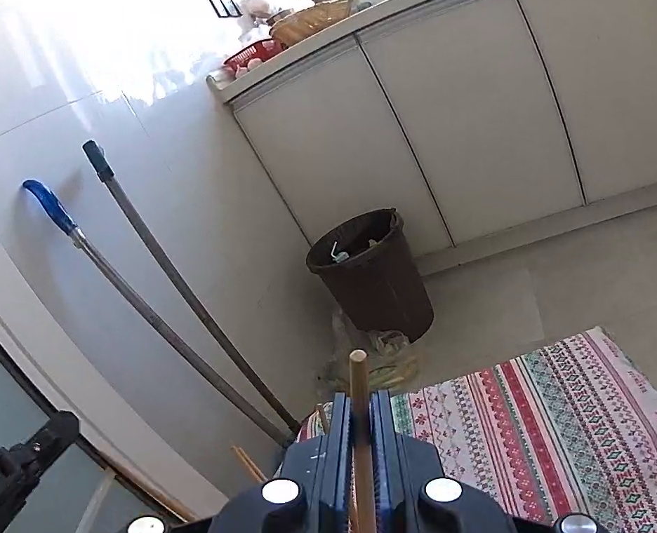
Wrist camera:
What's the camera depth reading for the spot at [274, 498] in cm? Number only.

7.2

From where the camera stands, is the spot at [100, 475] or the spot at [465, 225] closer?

spot at [100, 475]

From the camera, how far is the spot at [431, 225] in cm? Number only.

118.1

